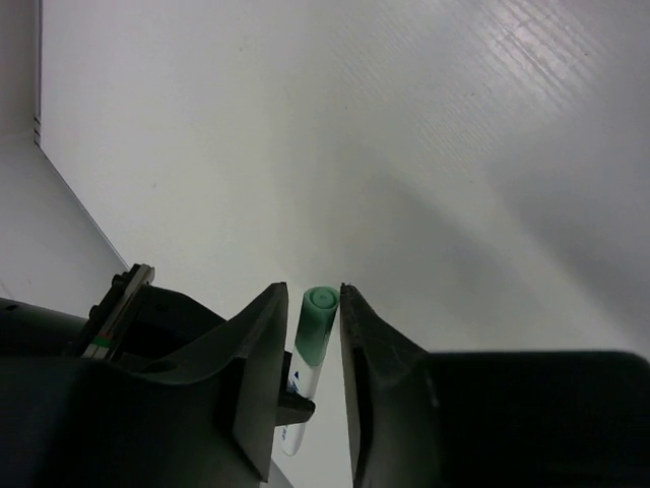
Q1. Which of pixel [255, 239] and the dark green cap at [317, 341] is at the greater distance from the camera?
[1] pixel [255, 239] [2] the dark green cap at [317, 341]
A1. 1

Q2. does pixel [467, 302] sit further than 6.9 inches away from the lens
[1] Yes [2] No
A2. 1

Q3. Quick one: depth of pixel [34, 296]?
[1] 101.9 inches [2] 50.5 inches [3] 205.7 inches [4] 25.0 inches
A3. 4

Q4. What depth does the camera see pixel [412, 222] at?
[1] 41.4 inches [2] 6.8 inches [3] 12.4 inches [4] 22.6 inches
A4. 3

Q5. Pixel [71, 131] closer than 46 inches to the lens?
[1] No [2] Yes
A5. 2

